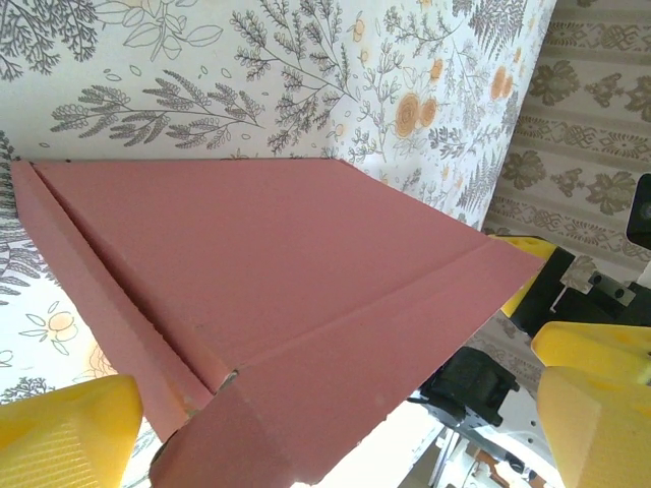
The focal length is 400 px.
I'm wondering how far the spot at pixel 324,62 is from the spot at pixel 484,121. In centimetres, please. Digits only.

32.7

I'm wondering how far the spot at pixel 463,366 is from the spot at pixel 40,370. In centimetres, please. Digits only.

40.8

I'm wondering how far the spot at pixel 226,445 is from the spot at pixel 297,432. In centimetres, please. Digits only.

1.5

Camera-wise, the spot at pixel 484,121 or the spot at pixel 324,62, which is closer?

spot at pixel 324,62

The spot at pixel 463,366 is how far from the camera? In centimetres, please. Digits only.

45.9

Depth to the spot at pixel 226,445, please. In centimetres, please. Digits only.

8.4

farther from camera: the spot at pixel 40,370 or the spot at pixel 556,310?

spot at pixel 556,310

